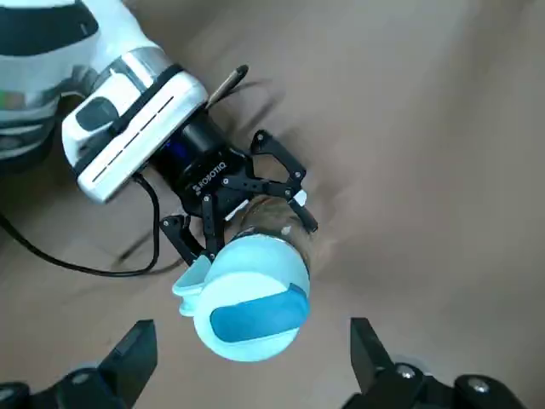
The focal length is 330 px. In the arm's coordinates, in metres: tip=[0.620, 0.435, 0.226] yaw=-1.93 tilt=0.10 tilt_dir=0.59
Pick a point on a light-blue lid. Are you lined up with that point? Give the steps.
Light-blue lid: pixel (251, 298)
Going straight down, the gripper lands at: (261, 305)
Gap right in the image ~ -0.005 m
Gap up in the image ~ 0.004 m
Image right, in the arm's axes = (cos(yaw), sin(yaw)) = (cos(-1.93), sin(-1.93)) = (-0.352, -0.936)
Image up, in the arm's axes = (-sin(yaw), cos(yaw)) = (0.936, -0.352)
Move = gap right * image right + gap up * image up = -0.005 * (-0.352, -0.936) + 0.004 * (0.936, -0.352) = (0.006, 0.003) m
Goal = tip + move = (0.620, 0.435) + (0.006, 0.003) = (0.626, 0.438) m
Distance to move = sqrt(0.006**2 + 0.003**2) = 0.007 m
Lined up (within 0.02 m)? 0.007 < 0.02, so yes
